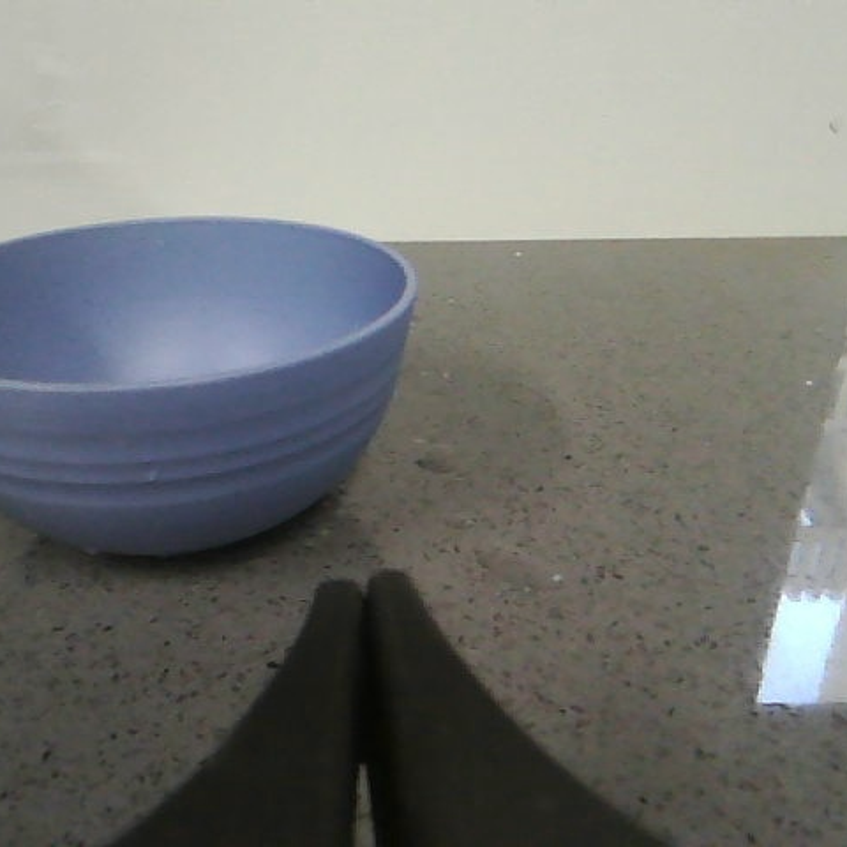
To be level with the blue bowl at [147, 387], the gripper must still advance 0.076 metres.
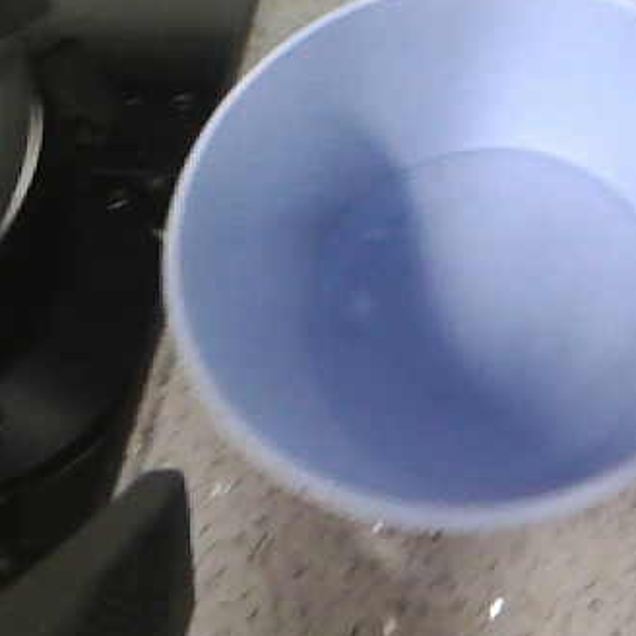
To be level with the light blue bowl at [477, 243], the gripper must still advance 0.176 metres.
